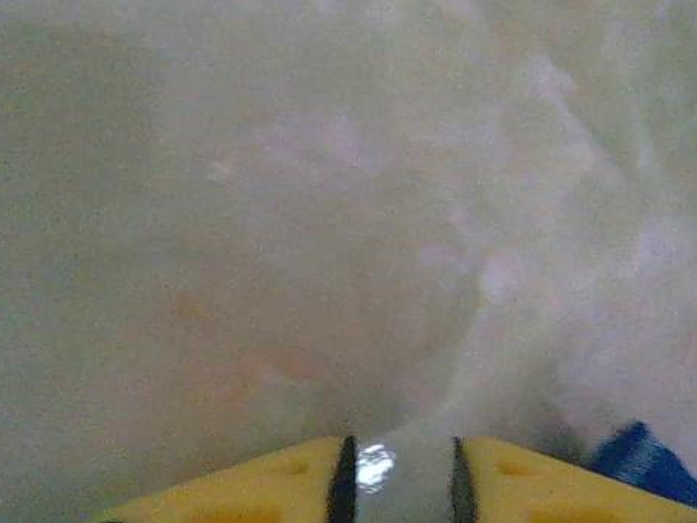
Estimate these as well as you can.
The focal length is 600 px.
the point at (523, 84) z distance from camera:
4 inches.
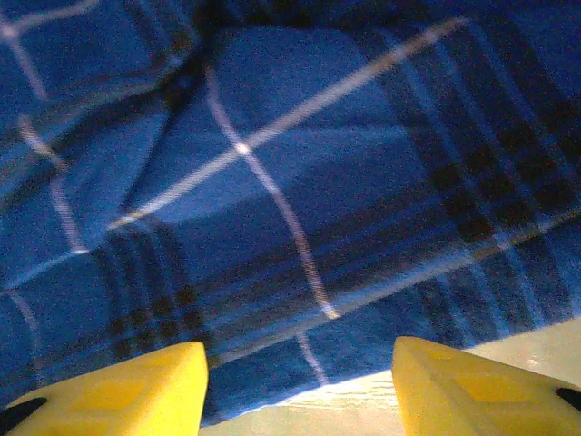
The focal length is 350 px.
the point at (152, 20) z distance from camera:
5 inches.
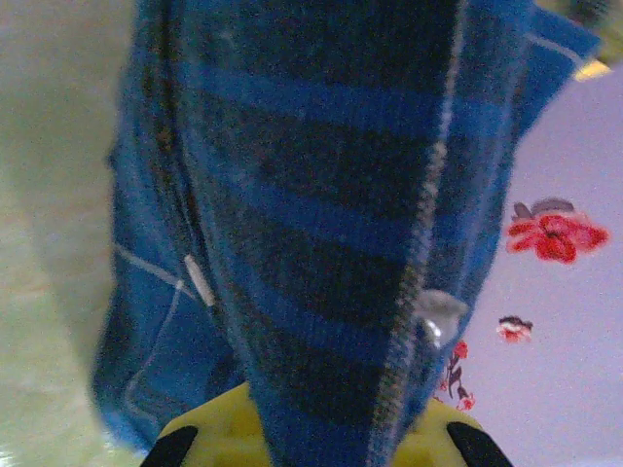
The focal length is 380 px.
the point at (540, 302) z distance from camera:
20 inches.
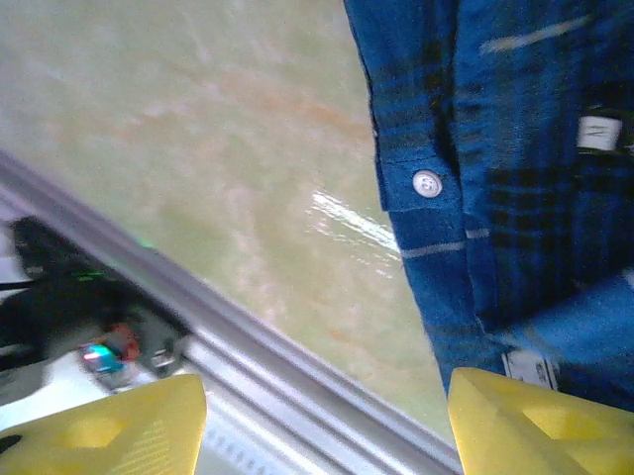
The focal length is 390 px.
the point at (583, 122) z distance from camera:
5 inches.
